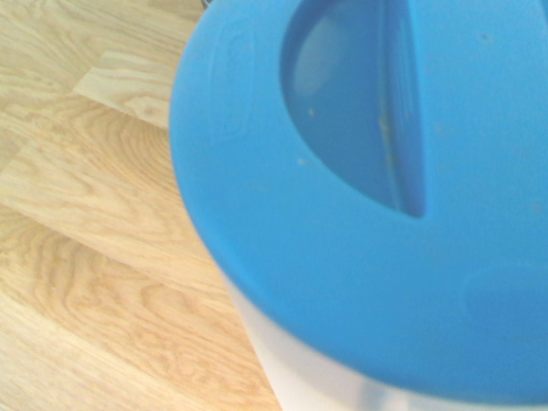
<question>What's the depth to point [133, 226]? (in cm) Number only.</question>
<answer>38.1</answer>
<question>how far away is point [83, 57] from the camera in this shot
(in cm) Number only.</question>
<answer>45.5</answer>
<question>camera to point [240, 338] distance pls
(in cm) Number only.</question>
<answer>34.1</answer>
<question>Depth order question: does point [52, 269] come after point [149, 20] going away from the camera? Answer yes or no.</question>
<answer>no</answer>
<question>Is point [186, 355] less than 70cm from the camera? Answer yes or no.</question>
<answer>yes</answer>
<question>is point [33, 84] further away than 87cm from cam
Answer yes or no.</question>
<answer>no</answer>
<question>Give the 3D distance separating point [149, 20] and point [133, 226]. (in cm) Number only.</question>
<answer>18.7</answer>
